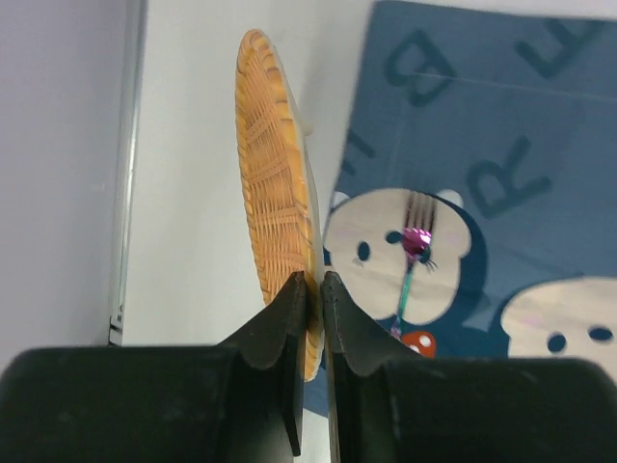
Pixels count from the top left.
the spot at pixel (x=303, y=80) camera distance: 354 mm
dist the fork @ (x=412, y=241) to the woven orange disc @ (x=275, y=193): 199 mm
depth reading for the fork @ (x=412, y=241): 343 mm
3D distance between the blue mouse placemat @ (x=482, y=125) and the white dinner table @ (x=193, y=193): 303 mm
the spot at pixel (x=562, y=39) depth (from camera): 274 mm
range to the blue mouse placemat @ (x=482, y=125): 304 mm
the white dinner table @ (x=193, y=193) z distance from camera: 427 mm
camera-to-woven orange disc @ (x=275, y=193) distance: 178 mm
